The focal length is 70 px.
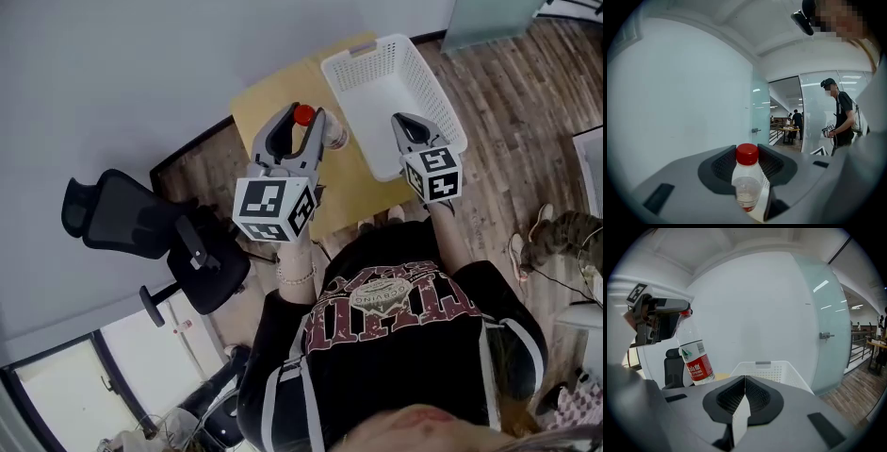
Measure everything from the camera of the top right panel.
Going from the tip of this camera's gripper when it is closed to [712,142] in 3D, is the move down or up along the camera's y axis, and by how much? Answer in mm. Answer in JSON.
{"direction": "down", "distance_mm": 309}

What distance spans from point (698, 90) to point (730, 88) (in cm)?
43.9

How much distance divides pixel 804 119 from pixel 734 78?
5.490ft

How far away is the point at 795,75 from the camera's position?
1.37 m

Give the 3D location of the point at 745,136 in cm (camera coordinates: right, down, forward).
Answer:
(-1.5, 43.4, 113.7)

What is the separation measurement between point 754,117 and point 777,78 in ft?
4.55

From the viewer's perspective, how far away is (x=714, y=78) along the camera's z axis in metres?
0.72

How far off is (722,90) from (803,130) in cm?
180.6

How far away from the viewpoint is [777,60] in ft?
5.47

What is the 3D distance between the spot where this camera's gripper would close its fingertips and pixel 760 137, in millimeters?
1365

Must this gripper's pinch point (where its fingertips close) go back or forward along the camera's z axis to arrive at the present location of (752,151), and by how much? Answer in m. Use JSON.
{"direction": "back", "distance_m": 0.025}

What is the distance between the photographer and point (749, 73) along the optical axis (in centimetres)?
126.8

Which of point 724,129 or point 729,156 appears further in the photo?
point 724,129

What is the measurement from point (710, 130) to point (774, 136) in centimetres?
359.3

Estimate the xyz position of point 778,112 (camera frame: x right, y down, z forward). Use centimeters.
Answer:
(200.4, 4.3, 396.5)

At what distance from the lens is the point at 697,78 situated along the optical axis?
1.877 ft

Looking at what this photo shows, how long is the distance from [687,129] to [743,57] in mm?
1519

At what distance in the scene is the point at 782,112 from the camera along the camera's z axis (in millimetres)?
3831

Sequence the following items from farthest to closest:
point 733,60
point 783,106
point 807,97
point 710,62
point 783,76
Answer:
point 783,106 > point 783,76 > point 807,97 > point 733,60 > point 710,62

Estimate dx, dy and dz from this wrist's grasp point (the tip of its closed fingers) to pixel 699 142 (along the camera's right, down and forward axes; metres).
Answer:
(-0.510, 0.266, 0.470)

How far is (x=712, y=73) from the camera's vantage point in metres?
0.69

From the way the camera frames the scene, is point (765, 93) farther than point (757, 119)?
Yes

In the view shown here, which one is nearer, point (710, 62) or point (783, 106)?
point (710, 62)

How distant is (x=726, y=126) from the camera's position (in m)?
0.85

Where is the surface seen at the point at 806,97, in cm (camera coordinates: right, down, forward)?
(138.9, -34.3, 121.6)

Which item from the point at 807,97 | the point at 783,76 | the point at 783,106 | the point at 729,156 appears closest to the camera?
the point at 729,156

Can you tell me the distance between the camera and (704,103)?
640 millimetres
